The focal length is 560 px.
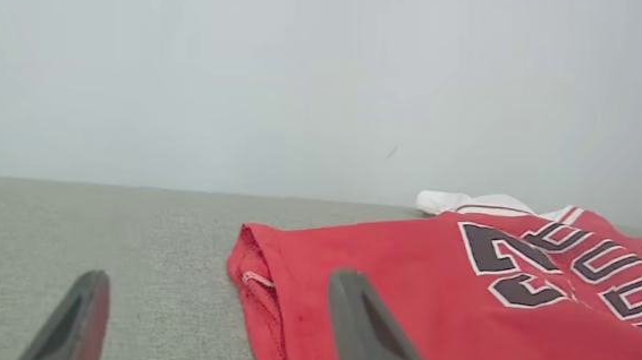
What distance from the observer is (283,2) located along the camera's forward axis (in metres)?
0.584

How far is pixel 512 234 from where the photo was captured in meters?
0.407

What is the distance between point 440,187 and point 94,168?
16.12 inches

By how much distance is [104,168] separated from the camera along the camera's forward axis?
59.0cm

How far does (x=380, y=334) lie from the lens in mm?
89

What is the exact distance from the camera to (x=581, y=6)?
2.189 ft

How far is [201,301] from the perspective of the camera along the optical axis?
0.294 metres

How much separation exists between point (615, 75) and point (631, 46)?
0.032 m

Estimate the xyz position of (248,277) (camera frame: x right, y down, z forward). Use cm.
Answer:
(-4.0, 5.5, 30.2)

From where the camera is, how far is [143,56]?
565mm

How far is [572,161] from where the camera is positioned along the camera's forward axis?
0.735m

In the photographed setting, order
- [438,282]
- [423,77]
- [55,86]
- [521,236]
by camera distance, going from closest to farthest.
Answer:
[438,282] → [521,236] → [55,86] → [423,77]

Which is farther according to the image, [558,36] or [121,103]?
[558,36]

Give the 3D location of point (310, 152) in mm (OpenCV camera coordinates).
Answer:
(-14, -31, 647)

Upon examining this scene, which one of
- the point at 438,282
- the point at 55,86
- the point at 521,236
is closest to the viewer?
the point at 438,282

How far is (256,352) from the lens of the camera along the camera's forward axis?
261 mm

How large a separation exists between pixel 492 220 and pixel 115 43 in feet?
1.292

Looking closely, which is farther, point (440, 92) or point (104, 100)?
point (440, 92)

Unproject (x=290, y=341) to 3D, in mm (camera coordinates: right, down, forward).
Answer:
(-14, 78, 260)

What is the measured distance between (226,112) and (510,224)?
32.0 cm

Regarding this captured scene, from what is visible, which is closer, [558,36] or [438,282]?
[438,282]

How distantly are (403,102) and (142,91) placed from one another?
286 mm

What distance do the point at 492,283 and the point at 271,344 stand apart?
15.3 centimetres
